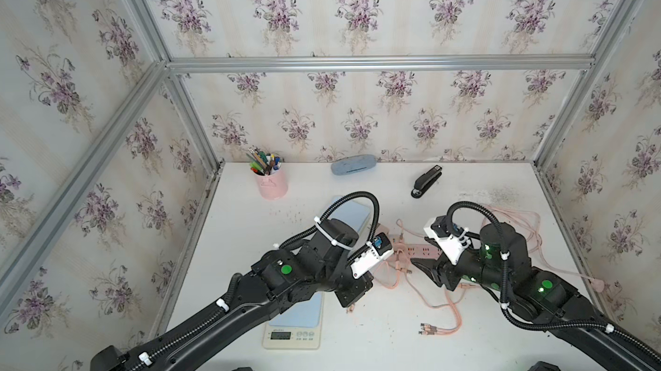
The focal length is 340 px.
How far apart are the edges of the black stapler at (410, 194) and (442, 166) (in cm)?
14.9
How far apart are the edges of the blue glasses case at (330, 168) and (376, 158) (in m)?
0.162
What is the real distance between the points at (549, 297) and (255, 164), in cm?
84.5
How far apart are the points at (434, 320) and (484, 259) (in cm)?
35.1
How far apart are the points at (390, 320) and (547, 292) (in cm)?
43.5
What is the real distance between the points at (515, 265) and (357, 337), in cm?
46.4
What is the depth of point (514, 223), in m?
1.061
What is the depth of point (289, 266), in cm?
50.6
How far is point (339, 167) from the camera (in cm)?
117.4
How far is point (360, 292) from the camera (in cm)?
62.4
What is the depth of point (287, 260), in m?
0.515
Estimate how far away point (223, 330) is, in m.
0.440
